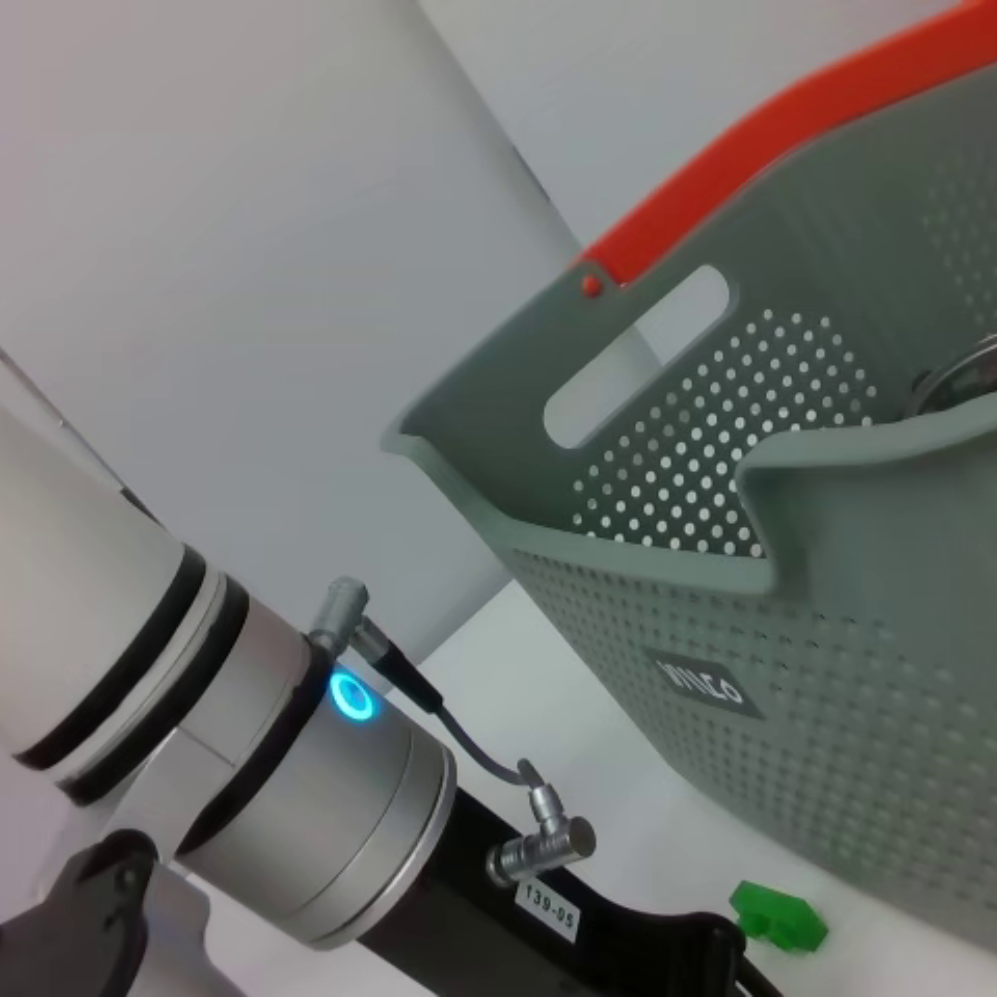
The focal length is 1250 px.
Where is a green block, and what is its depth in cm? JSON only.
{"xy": [775, 919], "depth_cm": 41.2}
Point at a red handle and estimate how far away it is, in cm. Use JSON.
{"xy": [979, 32], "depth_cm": 46.1}
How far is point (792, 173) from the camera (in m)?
0.55
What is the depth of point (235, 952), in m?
0.66
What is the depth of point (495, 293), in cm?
84.0
